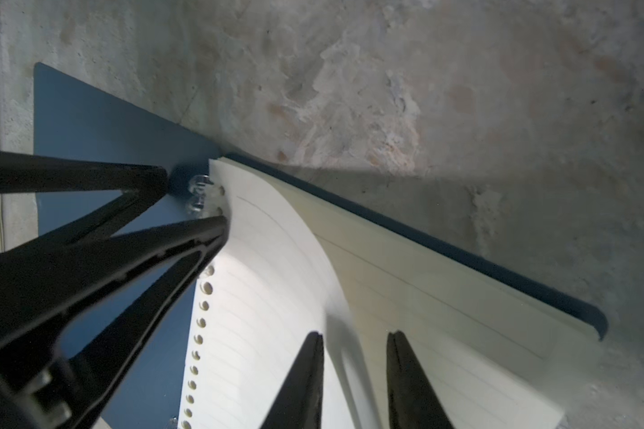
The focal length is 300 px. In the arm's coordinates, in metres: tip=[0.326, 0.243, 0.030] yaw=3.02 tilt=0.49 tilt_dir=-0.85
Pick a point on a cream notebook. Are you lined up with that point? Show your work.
Cream notebook: pixel (499, 364)
Where the gripper would land: (372, 304)
Error right in the image ≈ 0.047 m
Error up in the image ≈ -0.011 m
Image right, in the arm's axes = (cos(yaw), sin(yaw)) = (cos(3.02), sin(3.02)) = (-0.993, 0.121)
Image up, in the arm's axes = (-sin(yaw), cos(yaw)) = (-0.121, -0.993)
Move = error right · image right + error up · image up = 0.047 · (-0.993, 0.121) + (-0.011) · (-0.121, -0.993) = (-0.045, 0.017) m
New position = tip + move = (0.326, 0.243) + (-0.045, 0.017) = (0.281, 0.260) m
Distance to move = √((-0.045)² + 0.017²) = 0.048 m
Lined up (within 0.02 m)? 0.048 ≥ 0.02, so no
